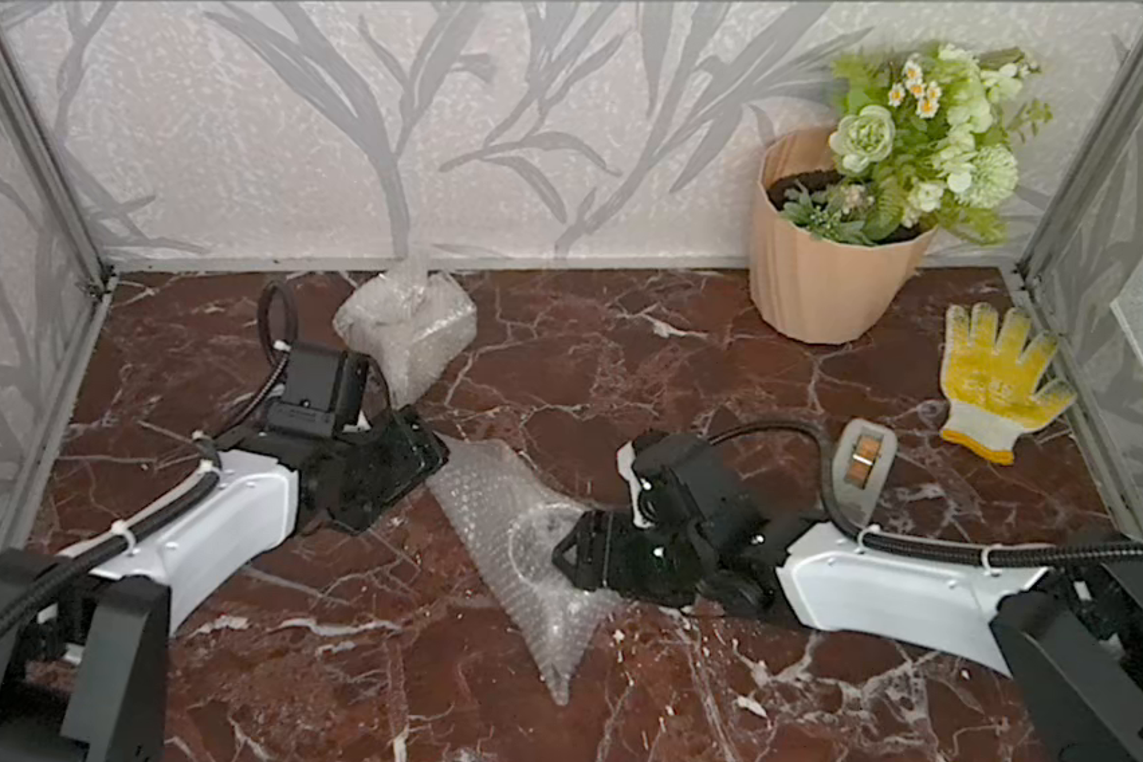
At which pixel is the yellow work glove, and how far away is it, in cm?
(990, 381), 111.0 cm
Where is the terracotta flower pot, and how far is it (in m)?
(793, 266), 1.052 m
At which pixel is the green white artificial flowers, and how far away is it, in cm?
(923, 140), 96.7 cm
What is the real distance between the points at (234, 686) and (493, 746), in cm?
24.2
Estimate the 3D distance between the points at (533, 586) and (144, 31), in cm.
68.6
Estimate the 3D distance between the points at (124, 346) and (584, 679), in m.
0.66
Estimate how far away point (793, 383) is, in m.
1.12
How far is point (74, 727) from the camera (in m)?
0.46
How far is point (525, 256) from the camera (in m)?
1.27
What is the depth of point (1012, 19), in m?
1.02
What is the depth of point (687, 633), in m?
0.93
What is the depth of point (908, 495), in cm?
102.5
